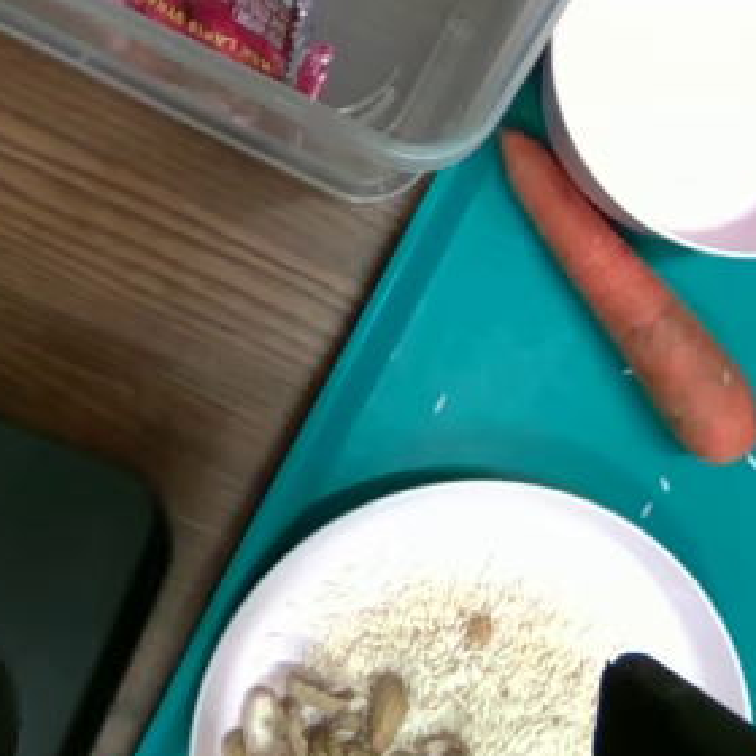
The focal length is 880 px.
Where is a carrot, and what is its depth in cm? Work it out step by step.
Pixel: (689, 373)
Opposite edges: (531, 137), (743, 456)
Size in pixels = √((743 − 531)² + (456 − 137)²) = 383 px
Actual size ≈ 12.4 cm
Distance from the camera = focal length × actual size / size in pixels = 880 × 12.4 / 383 = 28.5 cm
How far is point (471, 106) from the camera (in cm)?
20.1
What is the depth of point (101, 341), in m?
0.29
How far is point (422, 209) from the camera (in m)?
0.28
